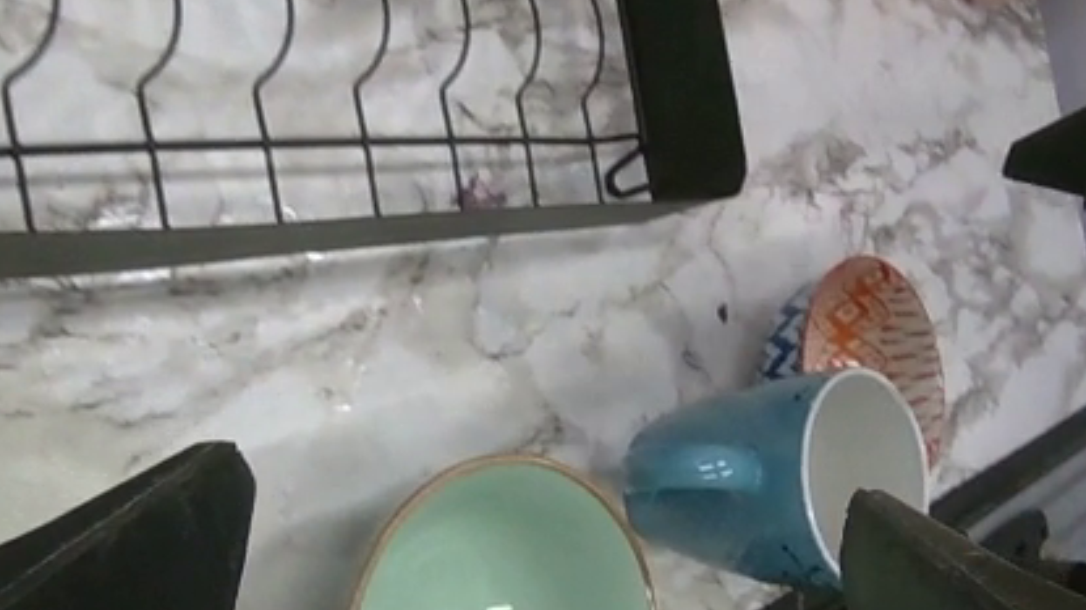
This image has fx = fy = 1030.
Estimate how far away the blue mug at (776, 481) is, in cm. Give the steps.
Real span ≈ 7.3 cm
Endpoints: (759, 387), (795, 585)
Span in the image = √((795 - 759)² + (585 - 387)²) = 201 px
Depth = focal length × real span / span in the image = 1030 × 7.3 / 201 = 37.4 cm
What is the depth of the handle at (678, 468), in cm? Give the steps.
Real span ≈ 4.6 cm
Endpoints: (626, 470), (759, 467)
Span in the image = √((759 - 626)² + (470 - 467)²) = 133 px
Depth = focal length × real span / span in the image = 1030 × 4.6 / 133 = 35.6 cm
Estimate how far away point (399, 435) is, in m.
0.364
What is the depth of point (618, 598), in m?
0.350
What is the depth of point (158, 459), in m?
0.306
